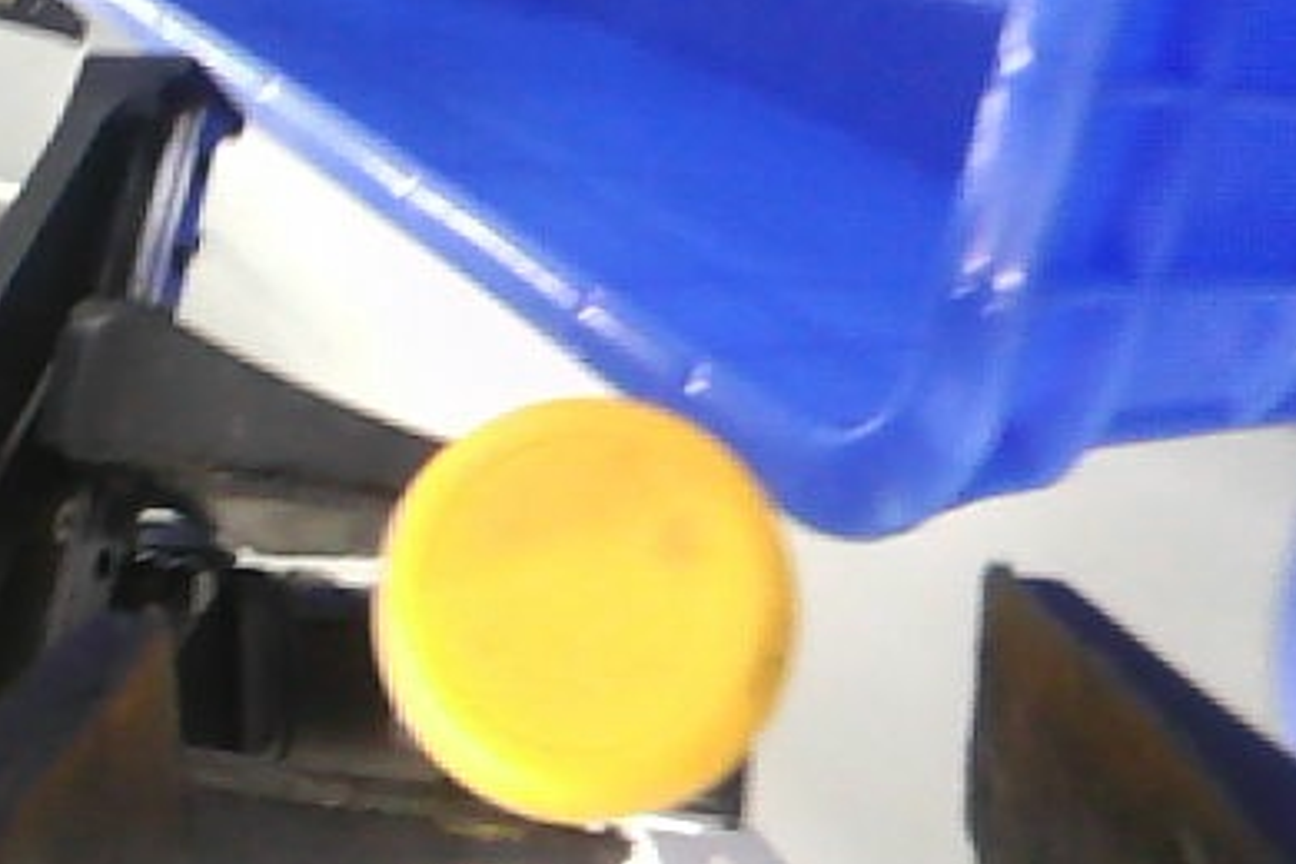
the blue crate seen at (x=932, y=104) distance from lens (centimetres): 42
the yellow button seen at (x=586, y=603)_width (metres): 0.04
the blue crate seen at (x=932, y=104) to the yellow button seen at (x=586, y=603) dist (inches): 11
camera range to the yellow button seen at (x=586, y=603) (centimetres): 15
